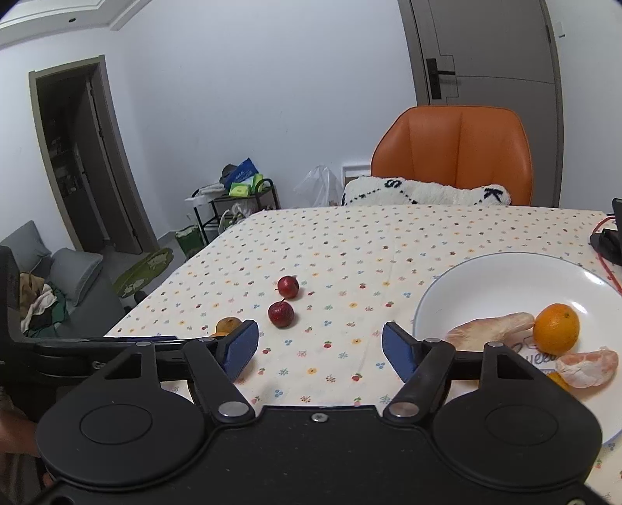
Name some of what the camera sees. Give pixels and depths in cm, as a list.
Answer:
- white ceramic plate (458, 287): 23.3 cm

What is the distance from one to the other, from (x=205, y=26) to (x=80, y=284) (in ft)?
6.044

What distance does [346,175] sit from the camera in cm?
170.8

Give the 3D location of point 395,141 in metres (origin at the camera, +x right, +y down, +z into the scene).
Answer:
(0.218, -0.335, 0.777)

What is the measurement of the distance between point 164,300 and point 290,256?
189mm

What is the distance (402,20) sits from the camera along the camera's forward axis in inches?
44.18

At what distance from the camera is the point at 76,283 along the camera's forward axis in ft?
3.583

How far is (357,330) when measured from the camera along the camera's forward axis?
0.255 metres

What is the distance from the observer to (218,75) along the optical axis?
1.635 m

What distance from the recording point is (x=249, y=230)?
0.518 meters

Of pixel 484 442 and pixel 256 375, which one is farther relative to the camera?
pixel 256 375

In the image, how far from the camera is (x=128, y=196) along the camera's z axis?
2236mm

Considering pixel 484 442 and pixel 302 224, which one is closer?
pixel 484 442

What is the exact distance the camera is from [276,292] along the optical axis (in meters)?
0.332

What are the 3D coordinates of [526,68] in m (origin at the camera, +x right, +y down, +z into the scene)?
(1.110, -1.013, 1.005)

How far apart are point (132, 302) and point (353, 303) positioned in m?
2.033

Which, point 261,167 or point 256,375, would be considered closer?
point 256,375

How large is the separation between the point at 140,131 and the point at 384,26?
218.8 cm
